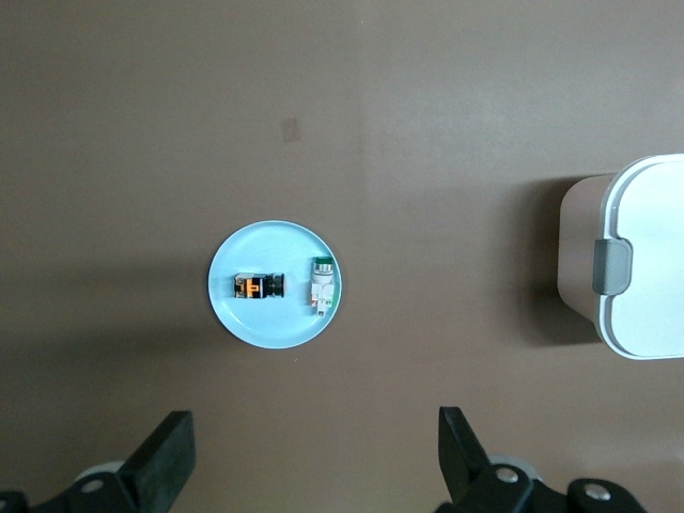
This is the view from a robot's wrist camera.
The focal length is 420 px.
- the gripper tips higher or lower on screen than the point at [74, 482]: Higher.
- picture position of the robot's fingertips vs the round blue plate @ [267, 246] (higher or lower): Lower.
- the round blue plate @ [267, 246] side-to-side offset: 0.10 m left.
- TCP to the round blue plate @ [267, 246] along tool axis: 0.43 m.
